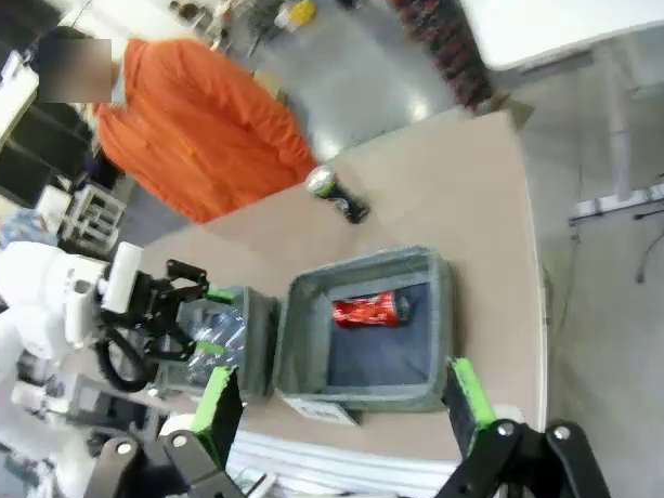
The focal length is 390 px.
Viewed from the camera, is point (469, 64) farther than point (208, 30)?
No

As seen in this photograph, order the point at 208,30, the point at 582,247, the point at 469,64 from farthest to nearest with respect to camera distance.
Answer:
1. the point at 208,30
2. the point at 469,64
3. the point at 582,247

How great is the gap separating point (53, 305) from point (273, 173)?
81.1cm

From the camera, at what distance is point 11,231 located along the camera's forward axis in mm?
3327

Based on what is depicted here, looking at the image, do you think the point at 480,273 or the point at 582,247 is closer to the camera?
the point at 480,273

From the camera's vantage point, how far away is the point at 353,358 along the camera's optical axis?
0.629 meters

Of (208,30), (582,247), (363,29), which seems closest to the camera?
(582,247)

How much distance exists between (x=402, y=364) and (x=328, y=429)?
6.84 inches

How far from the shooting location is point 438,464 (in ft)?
1.952

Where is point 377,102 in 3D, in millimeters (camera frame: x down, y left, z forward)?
(-1007, -309, 2527)

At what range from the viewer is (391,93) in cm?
248.0

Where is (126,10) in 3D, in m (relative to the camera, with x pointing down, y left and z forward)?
(-3.462, 2.959, 4.287)

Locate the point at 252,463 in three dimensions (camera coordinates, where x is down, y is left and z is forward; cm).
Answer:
(52.7, 19.6, 84.2)

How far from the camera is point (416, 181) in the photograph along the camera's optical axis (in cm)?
72.2

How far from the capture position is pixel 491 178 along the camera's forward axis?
61.6 cm

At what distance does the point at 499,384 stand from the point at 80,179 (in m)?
6.641

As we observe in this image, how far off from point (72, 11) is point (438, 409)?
6389 millimetres

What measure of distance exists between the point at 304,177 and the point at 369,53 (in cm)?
227.0

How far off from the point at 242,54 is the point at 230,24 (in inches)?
21.43

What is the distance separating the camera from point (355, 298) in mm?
683

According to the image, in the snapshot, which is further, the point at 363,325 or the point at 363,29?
the point at 363,29

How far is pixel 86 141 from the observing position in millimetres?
5505

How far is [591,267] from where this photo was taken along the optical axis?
46.40 inches
